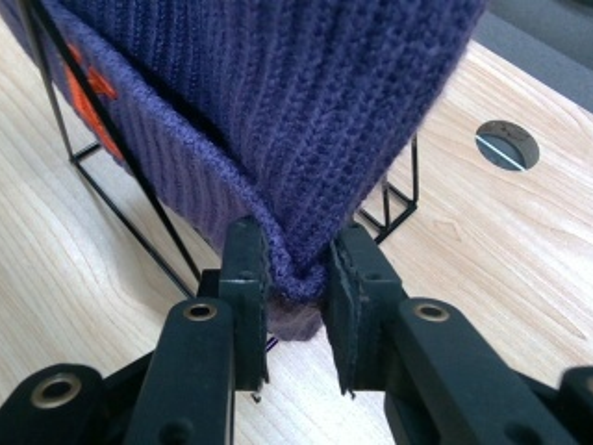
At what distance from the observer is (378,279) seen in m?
0.074

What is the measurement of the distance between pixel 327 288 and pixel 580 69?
1491mm

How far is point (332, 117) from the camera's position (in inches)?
2.69

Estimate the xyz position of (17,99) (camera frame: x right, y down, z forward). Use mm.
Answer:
(-216, -96, 291)

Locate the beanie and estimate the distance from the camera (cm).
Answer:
[284,102], 7.2 cm

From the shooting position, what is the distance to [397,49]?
2.31 inches

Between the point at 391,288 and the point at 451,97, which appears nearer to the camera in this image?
the point at 391,288

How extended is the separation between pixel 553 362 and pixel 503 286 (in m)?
0.050

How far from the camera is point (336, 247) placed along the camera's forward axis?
86mm

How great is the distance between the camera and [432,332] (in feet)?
0.205

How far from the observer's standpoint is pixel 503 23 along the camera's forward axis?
4.329ft

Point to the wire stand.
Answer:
[145,186]

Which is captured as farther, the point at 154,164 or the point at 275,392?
the point at 275,392

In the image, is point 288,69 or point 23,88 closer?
point 288,69

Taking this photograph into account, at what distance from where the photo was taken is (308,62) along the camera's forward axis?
0.212ft

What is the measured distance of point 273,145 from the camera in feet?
0.253

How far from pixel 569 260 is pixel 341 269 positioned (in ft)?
0.880

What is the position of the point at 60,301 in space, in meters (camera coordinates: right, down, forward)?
(-0.142, 0.047, 0.228)

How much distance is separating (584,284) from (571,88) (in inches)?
46.33
